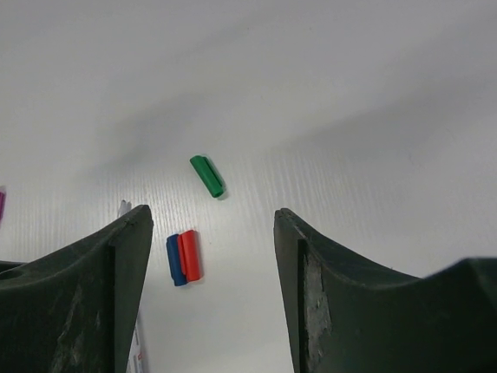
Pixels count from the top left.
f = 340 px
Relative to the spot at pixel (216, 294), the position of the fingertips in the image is higher.
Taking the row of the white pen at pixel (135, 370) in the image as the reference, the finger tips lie above it.
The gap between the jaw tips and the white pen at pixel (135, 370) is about 0.192 metres.
